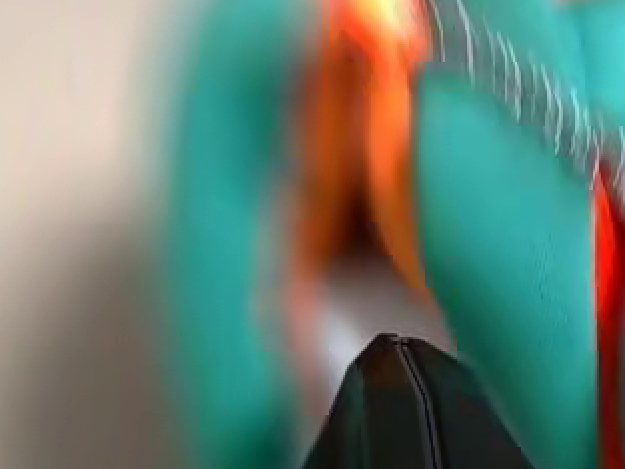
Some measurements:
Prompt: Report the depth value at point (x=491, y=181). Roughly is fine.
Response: 12 centimeters

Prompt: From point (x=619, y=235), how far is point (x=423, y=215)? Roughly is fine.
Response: 3 centimeters

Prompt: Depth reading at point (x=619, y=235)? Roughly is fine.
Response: 13 centimeters

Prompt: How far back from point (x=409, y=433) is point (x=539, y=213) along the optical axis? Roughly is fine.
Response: 3 centimeters

